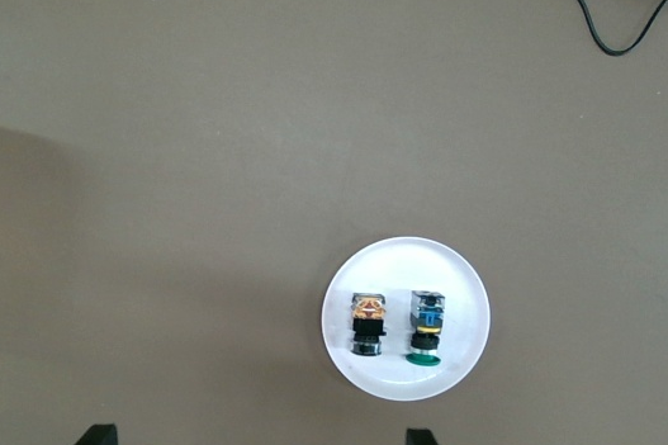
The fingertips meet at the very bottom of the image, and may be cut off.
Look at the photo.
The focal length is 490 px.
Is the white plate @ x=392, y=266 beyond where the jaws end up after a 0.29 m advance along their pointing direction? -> Yes.
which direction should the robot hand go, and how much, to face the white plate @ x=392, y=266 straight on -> 0.119 m right and 0.009 m up.
